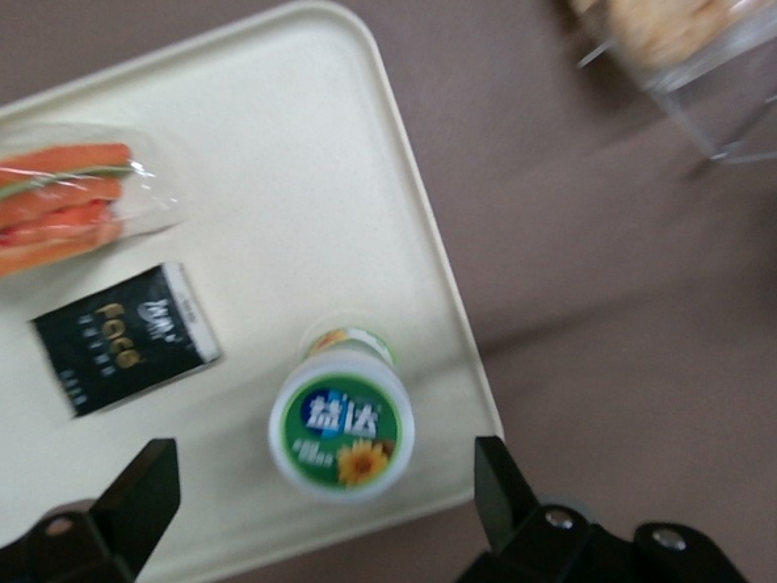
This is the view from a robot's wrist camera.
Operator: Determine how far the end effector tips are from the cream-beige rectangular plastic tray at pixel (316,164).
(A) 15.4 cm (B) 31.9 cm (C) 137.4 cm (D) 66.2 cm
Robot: A
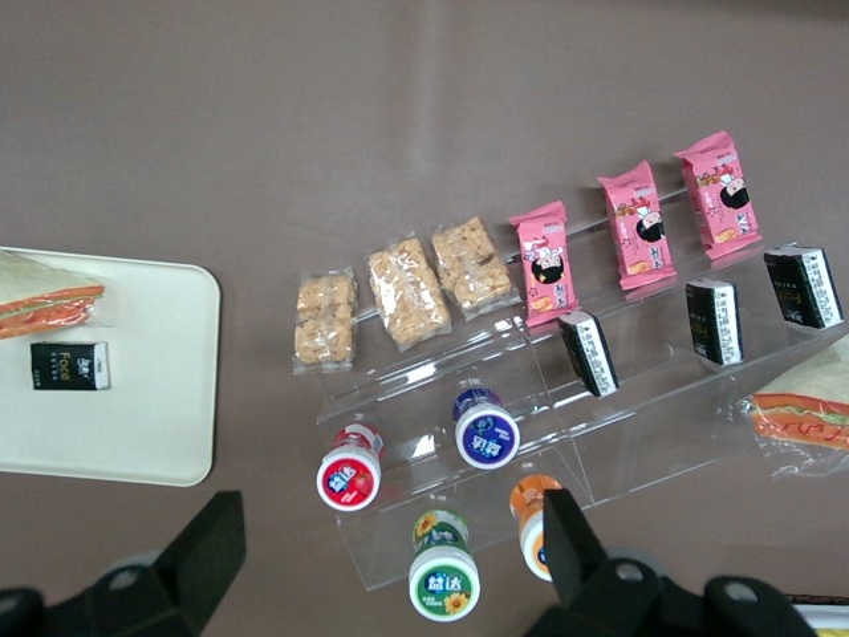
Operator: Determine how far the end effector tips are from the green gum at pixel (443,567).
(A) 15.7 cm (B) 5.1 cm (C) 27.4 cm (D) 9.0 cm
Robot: C
